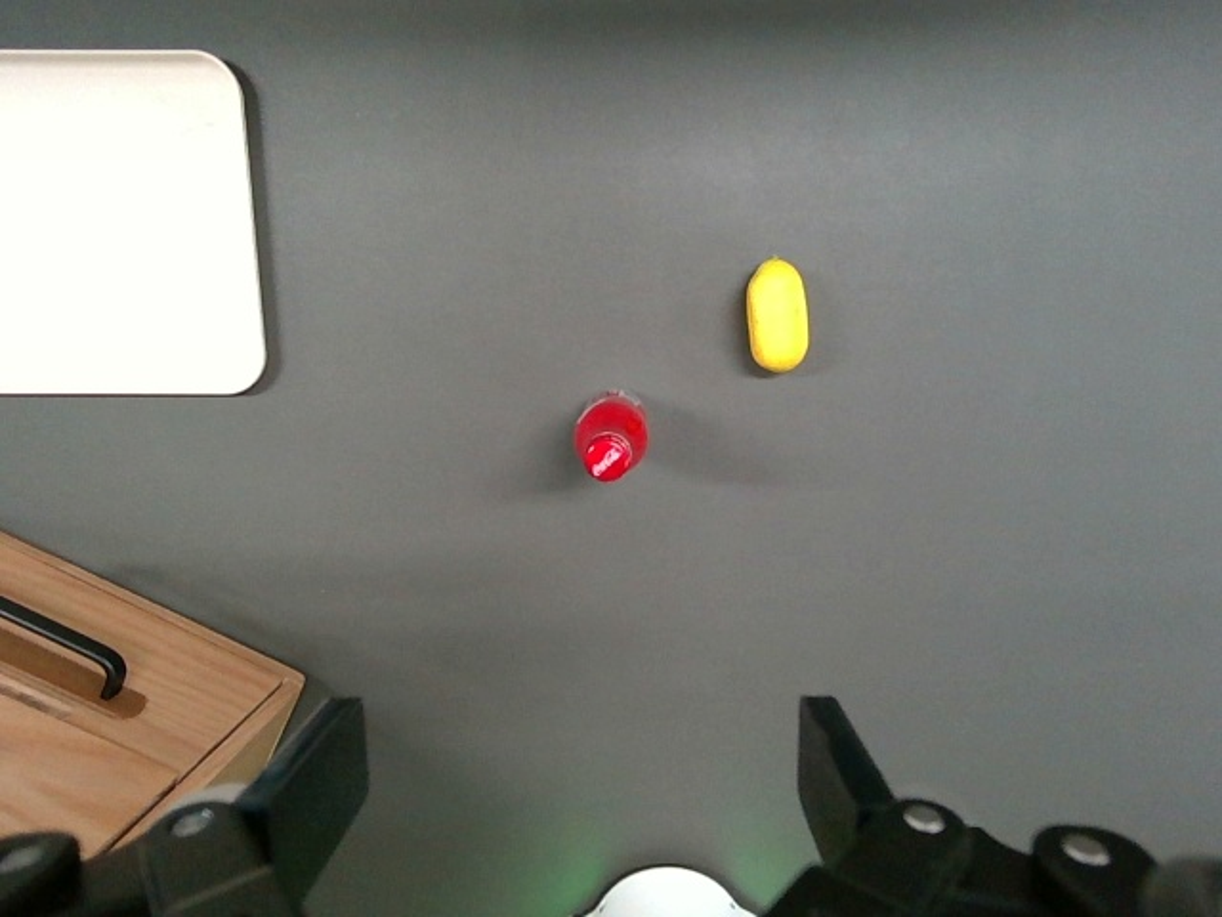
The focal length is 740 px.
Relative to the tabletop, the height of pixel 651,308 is 0.0 inches.
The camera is 24.4 inches above the tabletop.
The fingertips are 18.8 inches off the tabletop.
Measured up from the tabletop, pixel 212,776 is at 5.7 inches.
